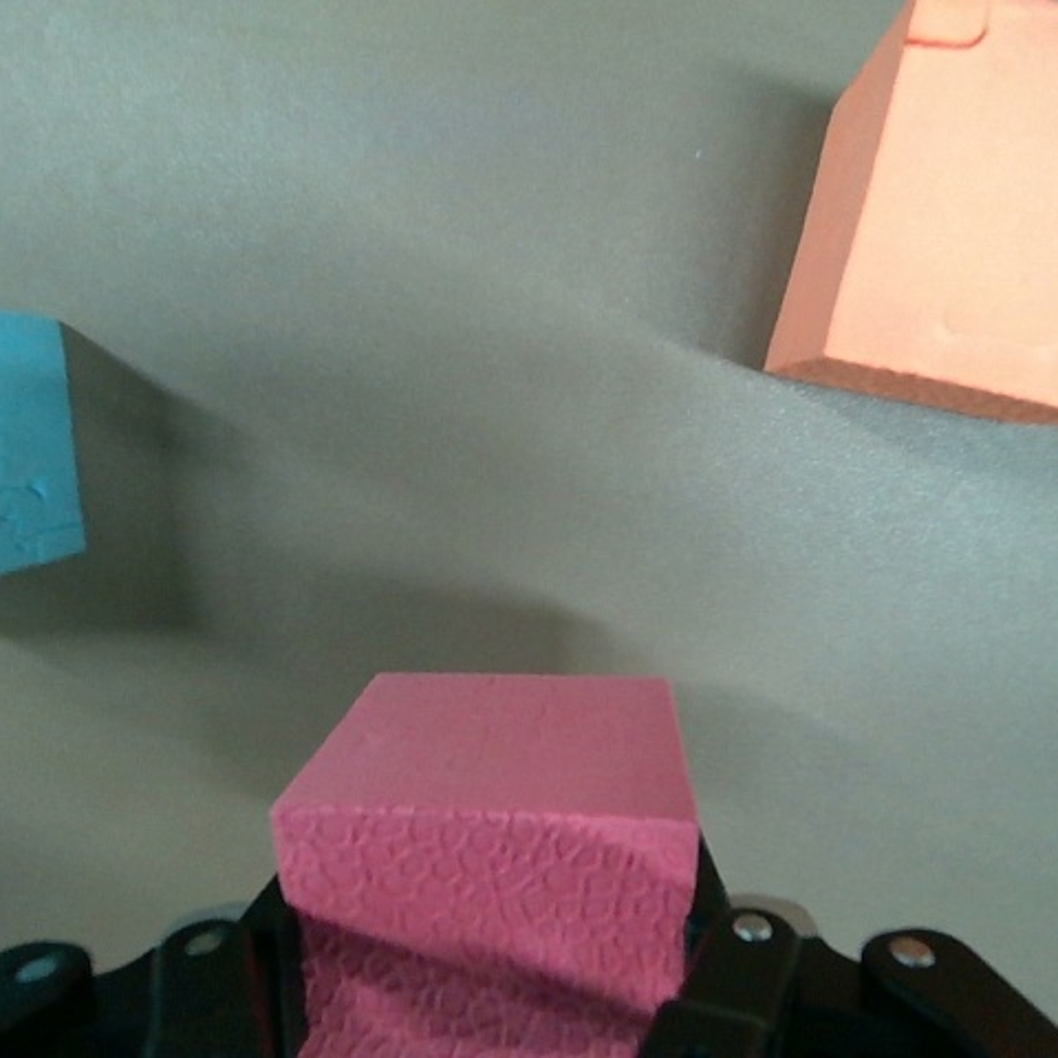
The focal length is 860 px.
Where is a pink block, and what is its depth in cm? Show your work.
Pixel: (486, 827)
Edges: (280, 861), (694, 867)
Span in the image = √((694 − 280)² + (867 − 861)²) = 414 px
Actual span ≈ 5.8 cm
Depth = focal length × actual span / span in the image = 860 × 5.8 / 414 = 12.0 cm
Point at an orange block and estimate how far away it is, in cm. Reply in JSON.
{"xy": [1034, 175], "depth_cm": 13.7}
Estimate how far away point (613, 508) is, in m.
0.208
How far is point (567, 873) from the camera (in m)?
0.117
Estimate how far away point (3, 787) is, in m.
0.230
